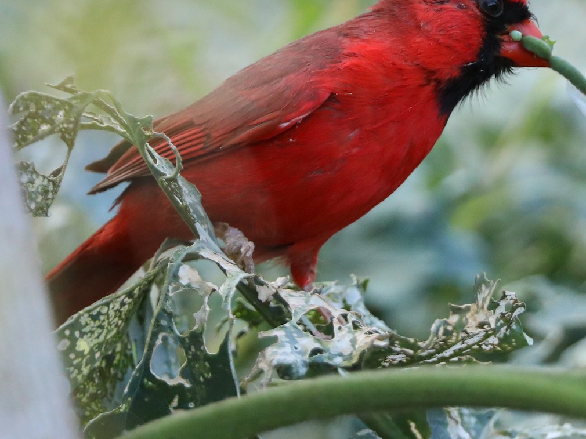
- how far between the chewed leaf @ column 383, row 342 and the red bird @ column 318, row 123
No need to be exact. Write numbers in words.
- one hundred three millimetres
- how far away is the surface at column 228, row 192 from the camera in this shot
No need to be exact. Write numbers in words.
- four hundred seventy-three millimetres
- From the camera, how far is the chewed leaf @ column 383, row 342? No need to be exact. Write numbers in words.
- four hundred two millimetres
